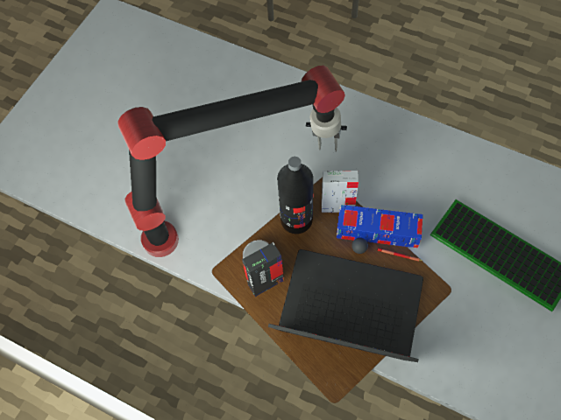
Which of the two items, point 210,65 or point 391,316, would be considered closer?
point 391,316

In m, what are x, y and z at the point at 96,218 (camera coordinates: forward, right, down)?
(1.844, -0.510, 0.023)

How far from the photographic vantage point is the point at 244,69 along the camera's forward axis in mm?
2054

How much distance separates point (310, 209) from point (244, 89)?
513 millimetres

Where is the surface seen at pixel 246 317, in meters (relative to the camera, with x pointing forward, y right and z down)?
(2.418, -0.123, 0.391)

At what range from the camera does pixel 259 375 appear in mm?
2322

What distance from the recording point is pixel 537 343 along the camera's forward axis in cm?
164.5

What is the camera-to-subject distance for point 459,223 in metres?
1.781

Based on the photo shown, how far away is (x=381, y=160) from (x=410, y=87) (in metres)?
1.060

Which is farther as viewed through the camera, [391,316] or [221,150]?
[221,150]

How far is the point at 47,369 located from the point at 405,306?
86.1 centimetres

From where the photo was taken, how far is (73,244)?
2.572 meters

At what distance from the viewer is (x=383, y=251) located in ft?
5.772

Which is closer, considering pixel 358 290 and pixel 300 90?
pixel 300 90

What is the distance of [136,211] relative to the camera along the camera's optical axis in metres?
1.590

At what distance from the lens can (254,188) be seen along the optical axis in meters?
1.867

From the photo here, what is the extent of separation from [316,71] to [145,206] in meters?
0.506
